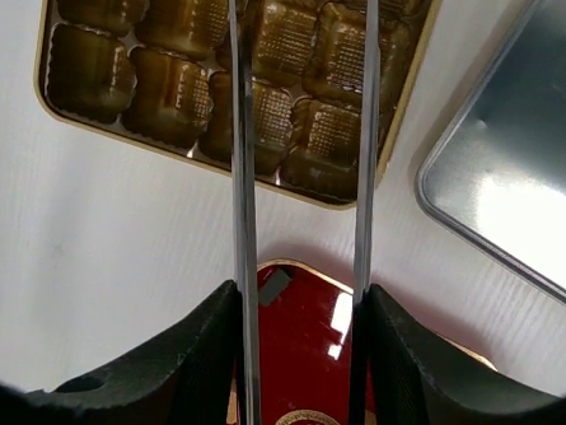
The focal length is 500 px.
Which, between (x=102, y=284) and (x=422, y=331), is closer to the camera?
(x=422, y=331)

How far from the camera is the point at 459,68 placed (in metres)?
0.259

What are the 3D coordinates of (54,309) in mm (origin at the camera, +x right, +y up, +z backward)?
(-160, -69, -354)

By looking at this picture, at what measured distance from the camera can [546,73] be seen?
249 mm

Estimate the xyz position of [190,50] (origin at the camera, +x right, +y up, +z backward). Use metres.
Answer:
(-0.050, 0.088, -0.277)

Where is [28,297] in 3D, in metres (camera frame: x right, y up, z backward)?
(-0.179, -0.060, -0.357)

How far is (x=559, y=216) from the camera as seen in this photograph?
0.259 metres

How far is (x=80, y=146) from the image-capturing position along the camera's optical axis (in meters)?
0.324

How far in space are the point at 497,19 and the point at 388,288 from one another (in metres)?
0.156

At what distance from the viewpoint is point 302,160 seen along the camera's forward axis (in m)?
0.275

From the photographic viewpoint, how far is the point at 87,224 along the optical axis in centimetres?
33.4

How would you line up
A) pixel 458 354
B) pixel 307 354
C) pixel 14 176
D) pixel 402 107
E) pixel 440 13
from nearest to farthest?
pixel 458 354, pixel 402 107, pixel 440 13, pixel 307 354, pixel 14 176

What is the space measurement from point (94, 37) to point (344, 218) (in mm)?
169

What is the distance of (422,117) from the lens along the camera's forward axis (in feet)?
0.881

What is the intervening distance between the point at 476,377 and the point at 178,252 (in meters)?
0.261

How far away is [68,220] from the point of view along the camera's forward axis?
0.337m

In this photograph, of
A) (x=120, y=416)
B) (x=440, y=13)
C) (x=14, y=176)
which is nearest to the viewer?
(x=120, y=416)

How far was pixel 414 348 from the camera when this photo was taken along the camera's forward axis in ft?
0.307

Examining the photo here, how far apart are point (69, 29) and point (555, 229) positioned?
0.274m

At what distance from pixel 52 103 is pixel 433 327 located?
0.796 ft

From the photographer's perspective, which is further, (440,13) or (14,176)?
(14,176)

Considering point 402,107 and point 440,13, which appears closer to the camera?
point 402,107

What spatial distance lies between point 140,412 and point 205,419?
0.037m
